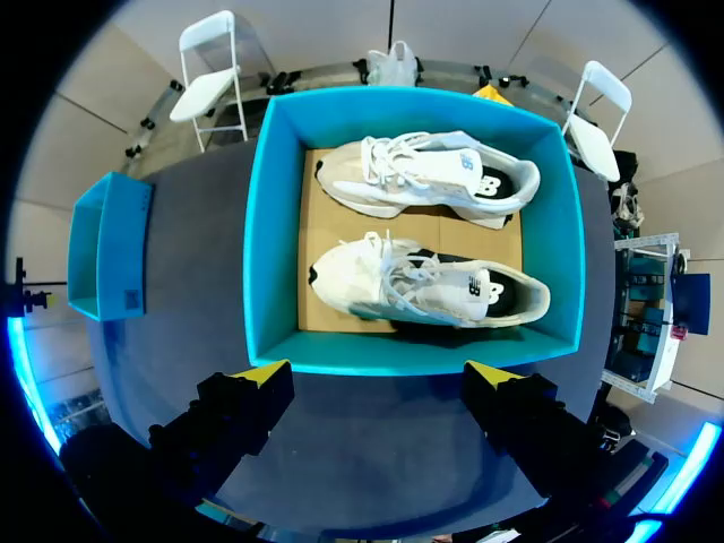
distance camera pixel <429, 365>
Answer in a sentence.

Pixel <429, 365> has a depth from the camera of 20.7 cm.

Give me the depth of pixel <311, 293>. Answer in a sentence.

Pixel <311, 293> sits 33.7 cm from the camera.

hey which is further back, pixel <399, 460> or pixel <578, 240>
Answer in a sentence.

Checking pixel <399, 460> against pixel <578, 240>, the farther from the camera turns out to be pixel <399, 460>.

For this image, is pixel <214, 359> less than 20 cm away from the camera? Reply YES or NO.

NO.

